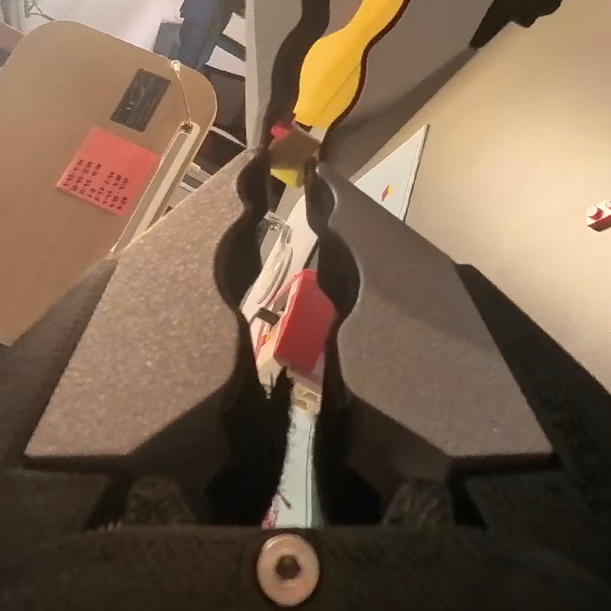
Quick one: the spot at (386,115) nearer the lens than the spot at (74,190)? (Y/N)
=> Y
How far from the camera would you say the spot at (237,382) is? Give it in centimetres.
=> About 7.6cm from the camera.
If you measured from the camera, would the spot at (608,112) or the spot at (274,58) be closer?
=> Should be the spot at (274,58).
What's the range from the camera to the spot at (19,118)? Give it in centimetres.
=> Approximately 52.4cm.
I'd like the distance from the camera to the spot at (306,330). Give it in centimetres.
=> 19.6cm, roughly.
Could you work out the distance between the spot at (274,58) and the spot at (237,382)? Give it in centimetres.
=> approx 9.7cm
